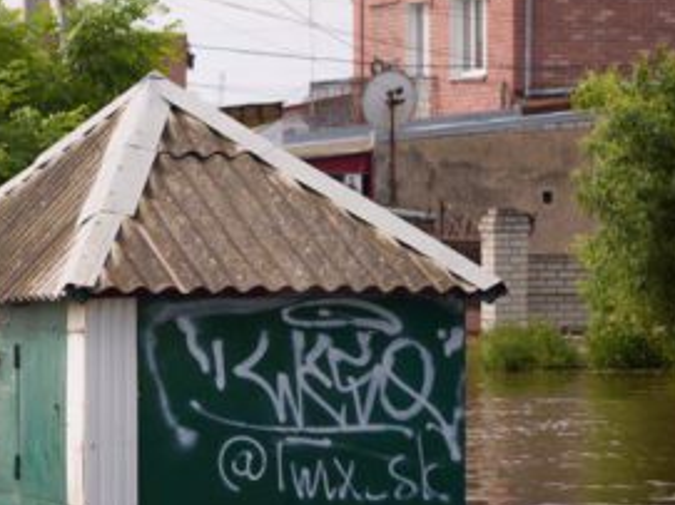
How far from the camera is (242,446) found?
1381 centimetres

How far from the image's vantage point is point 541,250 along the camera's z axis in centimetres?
4046

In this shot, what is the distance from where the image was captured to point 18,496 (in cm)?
1484

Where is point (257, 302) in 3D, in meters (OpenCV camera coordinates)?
(-0.49, 0.31, 13.77)

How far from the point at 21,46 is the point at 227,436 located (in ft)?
62.3

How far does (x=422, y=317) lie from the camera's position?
14.2 meters

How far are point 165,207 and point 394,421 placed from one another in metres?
1.98

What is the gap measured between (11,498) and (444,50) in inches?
1563

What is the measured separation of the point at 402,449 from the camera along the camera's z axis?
14296 mm

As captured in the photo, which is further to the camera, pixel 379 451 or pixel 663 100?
pixel 663 100

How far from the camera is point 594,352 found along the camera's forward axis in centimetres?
3221

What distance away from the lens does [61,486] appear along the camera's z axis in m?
14.0

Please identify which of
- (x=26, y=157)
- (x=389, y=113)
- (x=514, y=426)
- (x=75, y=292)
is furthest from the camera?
(x=389, y=113)

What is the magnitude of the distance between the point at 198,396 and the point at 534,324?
771 inches

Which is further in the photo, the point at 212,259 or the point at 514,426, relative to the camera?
the point at 514,426

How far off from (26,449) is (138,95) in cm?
258

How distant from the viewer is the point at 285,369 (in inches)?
548

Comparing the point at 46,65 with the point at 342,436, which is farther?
the point at 46,65

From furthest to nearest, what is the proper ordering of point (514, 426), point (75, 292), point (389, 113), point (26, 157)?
point (389, 113) → point (26, 157) → point (514, 426) → point (75, 292)

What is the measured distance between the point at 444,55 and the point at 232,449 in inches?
1601

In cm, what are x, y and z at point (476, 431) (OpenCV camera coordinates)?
(141, 183, 2305)

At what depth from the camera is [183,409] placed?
13.6 metres

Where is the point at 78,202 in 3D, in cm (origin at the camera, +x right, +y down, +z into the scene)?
(-170, -33, 1467)
